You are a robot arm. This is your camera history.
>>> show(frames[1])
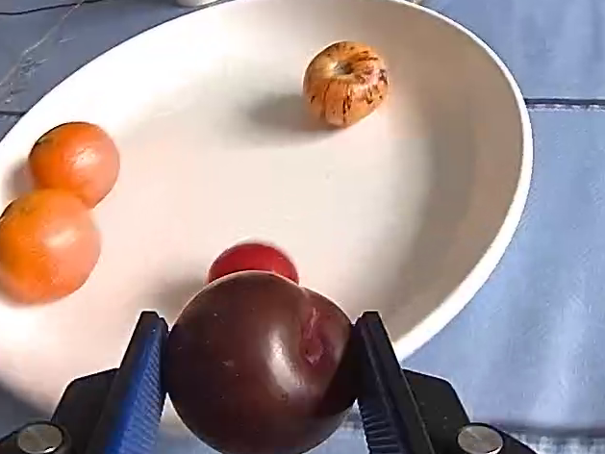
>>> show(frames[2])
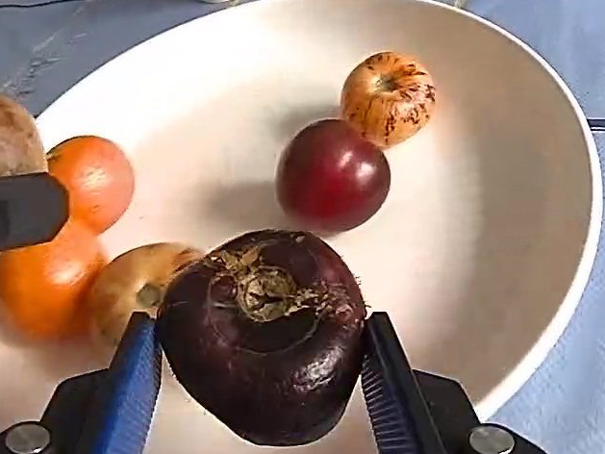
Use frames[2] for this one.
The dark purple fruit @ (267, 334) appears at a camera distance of 113 mm.
